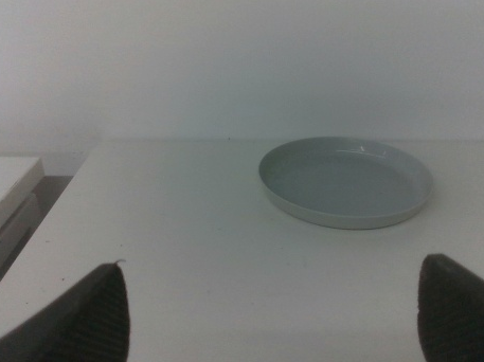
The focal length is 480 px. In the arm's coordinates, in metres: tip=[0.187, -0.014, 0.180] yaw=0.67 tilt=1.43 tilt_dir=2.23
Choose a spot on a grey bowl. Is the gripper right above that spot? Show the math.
Grey bowl: pixel (346, 180)
Going straight down, the gripper lands: below the picture
Gap right in the picture ≈ 0.105 m
Gap up in the picture ≈ 0.376 m
Picture right, in the arm's axes = (cos(yaw), sin(yaw)) = (cos(0.67), sin(0.67)) = (0.784, 0.621)
Picture up, in the arm's axes = (-sin(yaw), cos(yaw)) = (-0.621, 0.784)
Move = gap right × picture right + gap up × picture up = 0.105 × (0.784, 0.621) + 0.376 × (-0.621, 0.784) = (-0.151, 0.360) m
New position = tip + move = (0.187, -0.014) + (-0.151, 0.360) = (0.036, 0.346) m
Distance to move = √((-0.151)² + 0.360²) = 0.390 m
Lined up (within 0.02 m)? 0.390 ≥ 0.02, so no
